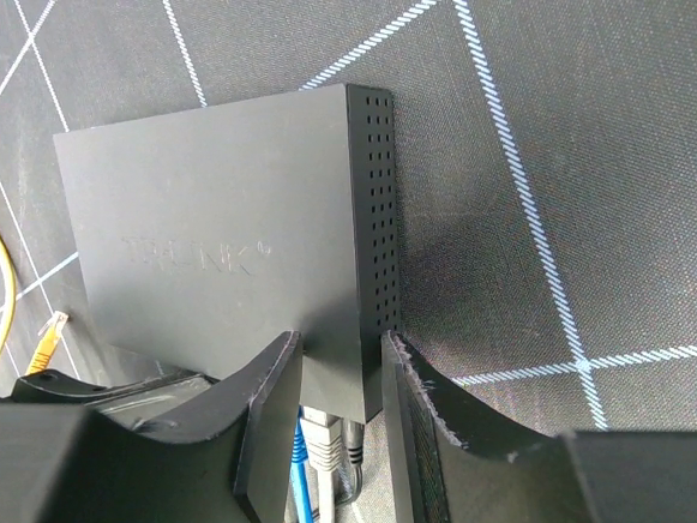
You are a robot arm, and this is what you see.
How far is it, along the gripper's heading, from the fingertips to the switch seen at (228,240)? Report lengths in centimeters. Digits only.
3
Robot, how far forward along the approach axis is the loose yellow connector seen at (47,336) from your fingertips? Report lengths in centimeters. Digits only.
9
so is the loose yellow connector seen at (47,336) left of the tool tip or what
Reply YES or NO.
YES.
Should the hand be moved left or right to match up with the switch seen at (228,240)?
left
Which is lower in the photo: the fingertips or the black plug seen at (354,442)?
The black plug seen at (354,442).
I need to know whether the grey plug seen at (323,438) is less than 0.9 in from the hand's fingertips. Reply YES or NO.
NO.
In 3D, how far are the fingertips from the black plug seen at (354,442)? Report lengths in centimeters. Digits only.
5
